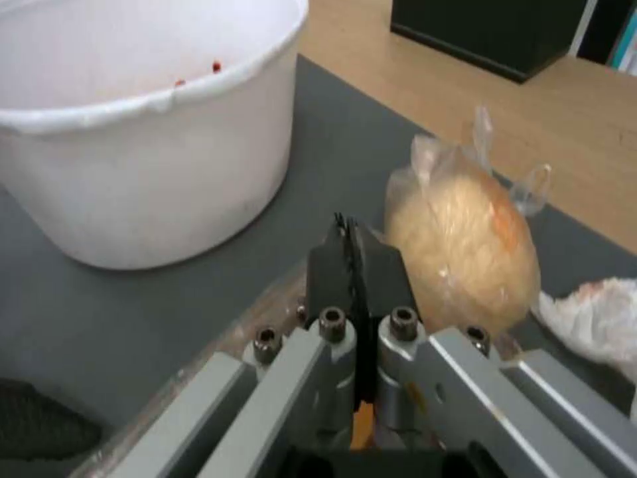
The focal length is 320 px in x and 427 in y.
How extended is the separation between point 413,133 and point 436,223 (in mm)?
162

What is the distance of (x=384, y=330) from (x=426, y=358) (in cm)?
1.6

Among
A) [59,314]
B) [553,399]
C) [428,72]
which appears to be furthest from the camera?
[428,72]

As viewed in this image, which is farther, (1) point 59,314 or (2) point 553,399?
(1) point 59,314

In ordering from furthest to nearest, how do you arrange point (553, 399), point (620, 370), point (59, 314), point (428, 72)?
point (428, 72)
point (59, 314)
point (620, 370)
point (553, 399)

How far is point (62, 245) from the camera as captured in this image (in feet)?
0.669

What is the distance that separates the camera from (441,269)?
0.524 feet

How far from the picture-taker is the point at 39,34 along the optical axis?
0.256 metres

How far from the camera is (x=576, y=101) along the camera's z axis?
341 mm

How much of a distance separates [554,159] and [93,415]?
35.9 cm

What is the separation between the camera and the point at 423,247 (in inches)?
6.50

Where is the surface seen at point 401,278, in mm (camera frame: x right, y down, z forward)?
(28, 11, 111)

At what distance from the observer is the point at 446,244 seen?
159 millimetres

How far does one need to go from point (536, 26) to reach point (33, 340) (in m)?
0.472

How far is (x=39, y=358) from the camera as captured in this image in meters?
0.176

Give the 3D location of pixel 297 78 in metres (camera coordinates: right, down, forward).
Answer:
(-0.026, -0.139, 0.379)

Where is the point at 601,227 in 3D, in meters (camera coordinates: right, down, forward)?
(0.203, -0.005, 0.232)

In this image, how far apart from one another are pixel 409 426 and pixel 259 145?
0.154 m

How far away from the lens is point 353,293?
0.360 feet

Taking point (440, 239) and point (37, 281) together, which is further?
point (37, 281)

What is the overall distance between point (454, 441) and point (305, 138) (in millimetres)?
255

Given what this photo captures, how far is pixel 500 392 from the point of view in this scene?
2.53 inches

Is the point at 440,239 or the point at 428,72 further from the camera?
the point at 428,72
